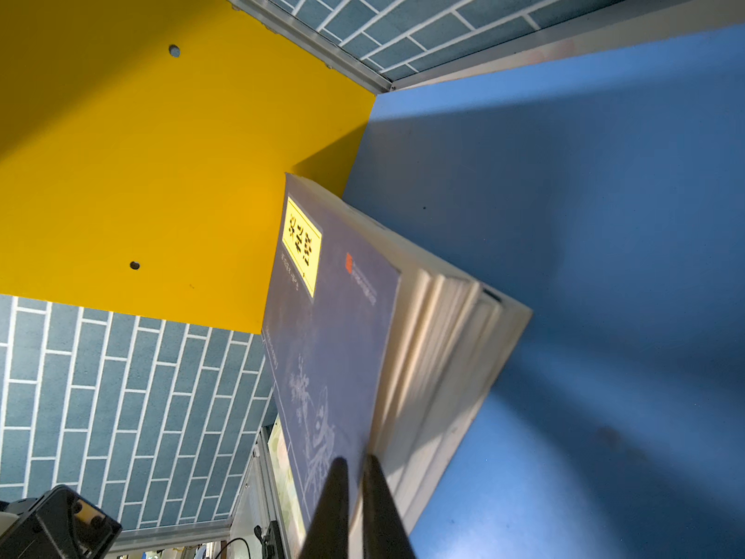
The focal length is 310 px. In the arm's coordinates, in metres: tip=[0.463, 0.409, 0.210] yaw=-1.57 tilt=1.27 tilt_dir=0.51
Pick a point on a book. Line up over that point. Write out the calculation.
Book: at (389, 336)
Going straight down, the gripper lands at: (420, 473)
Offset right in the picture ~ 0.028 m, after correcting for the viewing angle (in raw pixels, the point is left of the landing spot)
Offset up in the picture ~ 0.030 m
Picture right, in the arm's axes = (cos(yaw), sin(yaw)) = (cos(-1.57), sin(-1.57)) = (0.001, -1.000)
Picture up, in the arm's axes = (-sin(yaw), cos(yaw)) = (1.000, 0.001)
Move = offset right * picture right + offset up * picture up = 0.028 * (0.001, -1.000) + 0.030 * (1.000, 0.001) = (0.030, -0.028) m
Target = tip + move = (0.463, 0.409) + (0.030, -0.028) = (0.493, 0.381) m
Length of the move = sqrt(0.030**2 + (-0.028)**2) = 0.041 m
Lined up to begin with (within 0.02 m)? 0.041 >= 0.02, so no
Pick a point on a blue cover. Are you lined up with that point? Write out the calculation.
Blue cover: at (328, 330)
Going straight down, the gripper lands at: (420, 473)
Offset right in the picture ~ -0.013 m
Offset up in the picture ~ 0.047 m
Picture right, in the arm's axes = (cos(yaw), sin(yaw)) = (cos(-1.57), sin(-1.57)) = (0.001, -1.000)
Picture up, in the arm's axes = (-sin(yaw), cos(yaw)) = (1.000, 0.001)
Move = offset right * picture right + offset up * picture up = -0.013 * (0.001, -1.000) + 0.047 * (1.000, 0.001) = (0.047, 0.013) m
Target = tip + move = (0.463, 0.409) + (0.047, 0.013) = (0.510, 0.422) m
Length of the move = sqrt(0.047**2 + 0.013**2) = 0.049 m
Lined up (within 0.02 m)? 0.049 >= 0.02, so no
